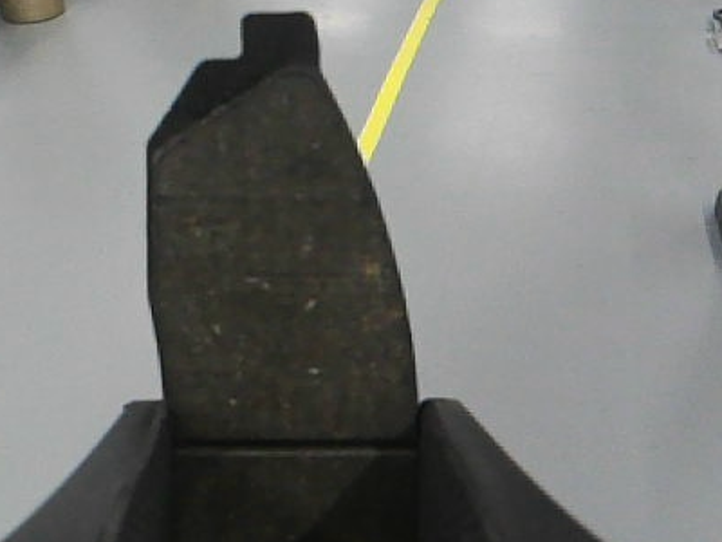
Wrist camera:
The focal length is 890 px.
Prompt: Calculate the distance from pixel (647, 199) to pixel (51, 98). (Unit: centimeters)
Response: roughly 175.2 cm

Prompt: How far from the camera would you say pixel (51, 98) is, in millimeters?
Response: Roughly 2693 mm.

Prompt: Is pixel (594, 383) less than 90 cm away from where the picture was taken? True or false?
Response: false

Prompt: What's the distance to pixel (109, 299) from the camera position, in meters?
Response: Depth: 1.819 m.

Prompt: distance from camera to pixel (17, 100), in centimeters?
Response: About 269.6 cm.

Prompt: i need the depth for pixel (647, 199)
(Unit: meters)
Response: Approximately 2.102 m.

